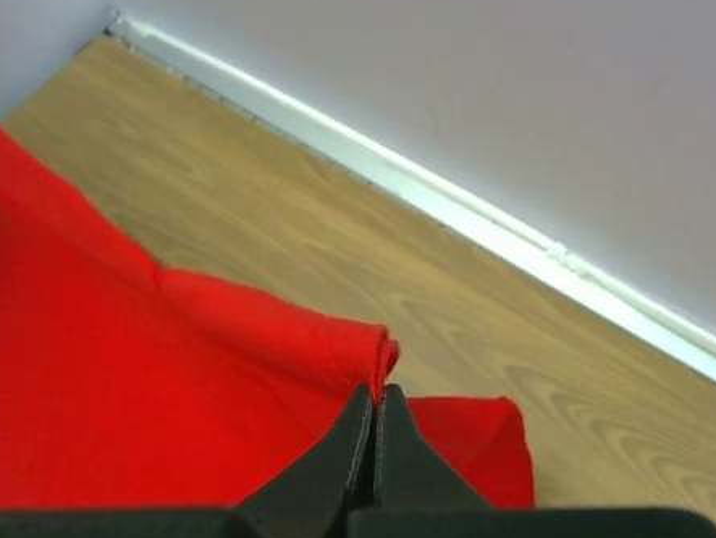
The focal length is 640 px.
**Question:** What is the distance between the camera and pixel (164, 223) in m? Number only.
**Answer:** 0.569

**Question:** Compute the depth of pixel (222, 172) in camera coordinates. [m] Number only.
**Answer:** 0.583

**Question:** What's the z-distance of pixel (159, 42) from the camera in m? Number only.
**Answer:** 0.726

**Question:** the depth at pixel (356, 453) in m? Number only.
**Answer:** 0.100

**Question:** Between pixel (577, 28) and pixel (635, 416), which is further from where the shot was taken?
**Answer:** pixel (635, 416)

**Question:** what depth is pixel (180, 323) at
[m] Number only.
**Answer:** 0.419

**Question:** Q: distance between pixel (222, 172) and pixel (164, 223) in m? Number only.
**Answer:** 0.069

